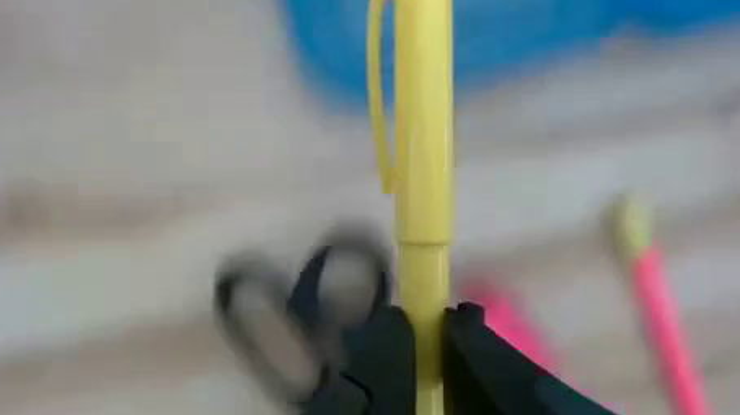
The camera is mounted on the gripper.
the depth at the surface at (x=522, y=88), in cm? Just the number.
24.3
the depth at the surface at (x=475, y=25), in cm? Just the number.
24.3
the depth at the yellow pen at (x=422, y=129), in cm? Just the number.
9.4
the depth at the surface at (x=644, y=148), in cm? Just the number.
24.5
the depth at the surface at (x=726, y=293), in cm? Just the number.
23.8
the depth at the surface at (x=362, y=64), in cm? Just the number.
23.3
